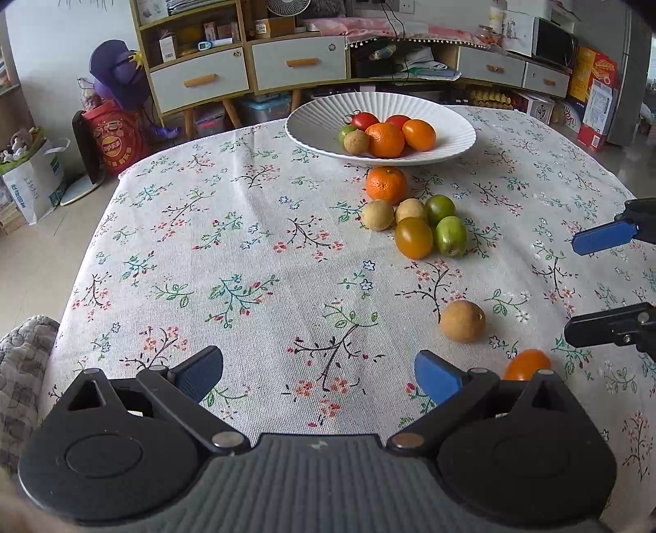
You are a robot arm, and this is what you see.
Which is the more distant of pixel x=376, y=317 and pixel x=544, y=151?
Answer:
pixel x=544, y=151
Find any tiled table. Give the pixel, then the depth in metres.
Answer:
tiled table not found
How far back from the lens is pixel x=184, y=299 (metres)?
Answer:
0.208
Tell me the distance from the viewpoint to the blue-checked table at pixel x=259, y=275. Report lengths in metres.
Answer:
no blue-checked table in this image
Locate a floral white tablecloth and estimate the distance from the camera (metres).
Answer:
x=245, y=263, 0.230 metres
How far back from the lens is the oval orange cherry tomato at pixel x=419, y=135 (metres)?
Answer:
0.275
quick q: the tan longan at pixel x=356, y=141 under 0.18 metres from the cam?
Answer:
no
